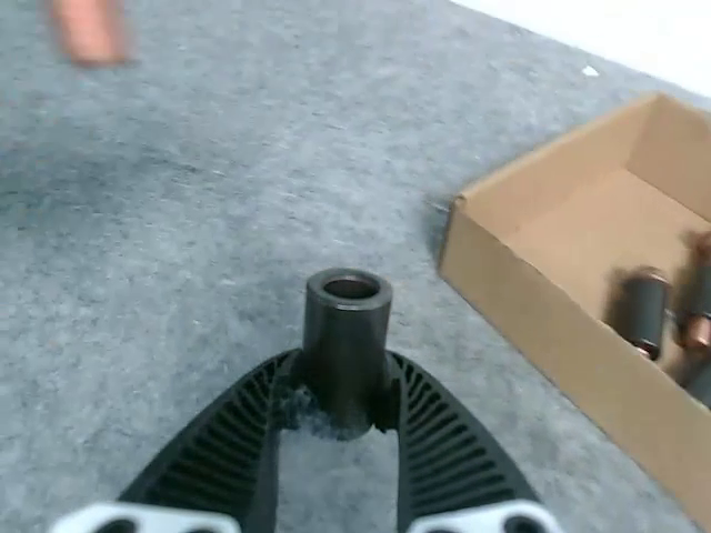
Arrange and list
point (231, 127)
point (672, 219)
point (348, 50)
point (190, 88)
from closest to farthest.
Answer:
point (672, 219) < point (231, 127) < point (190, 88) < point (348, 50)

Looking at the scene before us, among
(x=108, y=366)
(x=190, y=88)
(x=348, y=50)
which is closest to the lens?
(x=108, y=366)

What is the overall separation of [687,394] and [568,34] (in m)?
0.350

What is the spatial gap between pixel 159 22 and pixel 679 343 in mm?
415

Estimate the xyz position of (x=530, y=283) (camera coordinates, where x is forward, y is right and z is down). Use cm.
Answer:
(19.2, 6.2, 0.6)

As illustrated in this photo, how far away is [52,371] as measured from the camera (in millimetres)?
200

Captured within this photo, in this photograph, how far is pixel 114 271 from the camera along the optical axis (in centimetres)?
23.4

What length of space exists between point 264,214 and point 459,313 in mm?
113

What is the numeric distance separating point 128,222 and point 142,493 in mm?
207

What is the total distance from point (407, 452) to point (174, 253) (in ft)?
0.612

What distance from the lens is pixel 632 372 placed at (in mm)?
170

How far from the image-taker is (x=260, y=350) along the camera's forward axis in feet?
0.693

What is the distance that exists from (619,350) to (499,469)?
10.6 centimetres

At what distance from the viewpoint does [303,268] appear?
242 millimetres

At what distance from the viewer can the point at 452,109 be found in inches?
13.43

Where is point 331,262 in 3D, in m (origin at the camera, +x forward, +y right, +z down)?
(0.245, -0.018, -0.002)

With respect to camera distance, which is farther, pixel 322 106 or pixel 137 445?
pixel 322 106

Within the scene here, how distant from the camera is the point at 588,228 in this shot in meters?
0.269

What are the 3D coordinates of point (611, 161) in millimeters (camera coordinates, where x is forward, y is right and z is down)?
(285, 138, -60)

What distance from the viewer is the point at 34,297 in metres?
0.222

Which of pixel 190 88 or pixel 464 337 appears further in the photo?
pixel 190 88

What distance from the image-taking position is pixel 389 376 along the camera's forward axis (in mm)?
116

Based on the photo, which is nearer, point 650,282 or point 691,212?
point 650,282
